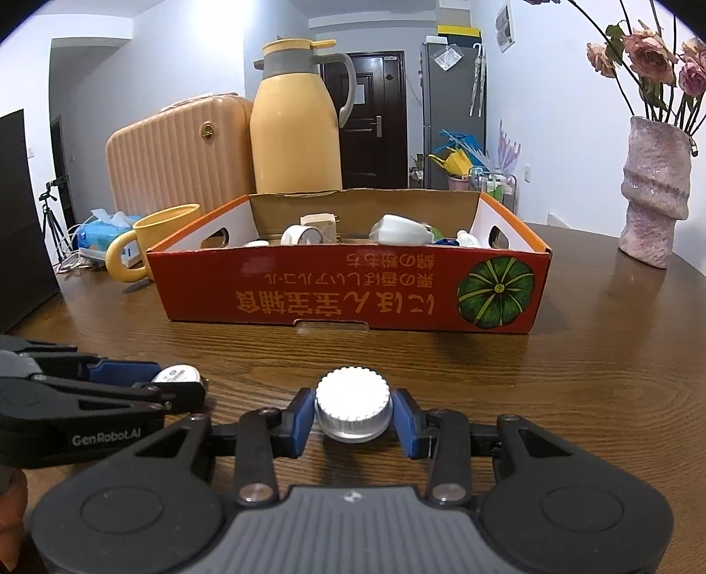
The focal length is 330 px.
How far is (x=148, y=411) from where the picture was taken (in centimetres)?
11.1

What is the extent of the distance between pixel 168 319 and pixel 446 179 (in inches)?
111.65

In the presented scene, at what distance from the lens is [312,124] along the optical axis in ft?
1.341

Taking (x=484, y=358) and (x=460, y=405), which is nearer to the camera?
(x=460, y=405)

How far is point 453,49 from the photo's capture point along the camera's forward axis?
6.598ft

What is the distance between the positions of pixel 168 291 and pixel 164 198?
32.6 cm

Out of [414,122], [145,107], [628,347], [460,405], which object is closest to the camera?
[460,405]

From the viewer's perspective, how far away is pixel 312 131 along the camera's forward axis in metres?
0.414

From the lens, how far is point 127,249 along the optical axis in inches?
15.98

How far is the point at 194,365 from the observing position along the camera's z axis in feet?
0.734

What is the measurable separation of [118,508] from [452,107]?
307.4 centimetres

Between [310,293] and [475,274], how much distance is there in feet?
0.385

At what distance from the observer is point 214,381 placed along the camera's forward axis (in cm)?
20.9

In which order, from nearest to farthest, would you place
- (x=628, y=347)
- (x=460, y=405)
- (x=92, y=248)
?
(x=460, y=405) < (x=628, y=347) < (x=92, y=248)

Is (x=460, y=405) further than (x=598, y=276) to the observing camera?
No

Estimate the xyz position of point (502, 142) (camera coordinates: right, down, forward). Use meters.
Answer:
(1.039, -1.230, 1.890)

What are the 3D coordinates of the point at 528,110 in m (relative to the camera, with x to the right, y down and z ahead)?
(0.949, -1.131, 1.332)

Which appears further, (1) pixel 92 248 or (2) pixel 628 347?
(1) pixel 92 248

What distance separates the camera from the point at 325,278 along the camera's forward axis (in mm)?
229

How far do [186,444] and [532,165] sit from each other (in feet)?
6.108

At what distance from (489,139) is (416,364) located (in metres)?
2.745

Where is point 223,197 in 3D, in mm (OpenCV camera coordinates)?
(-206, -191, 464)

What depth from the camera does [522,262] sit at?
0.661 ft
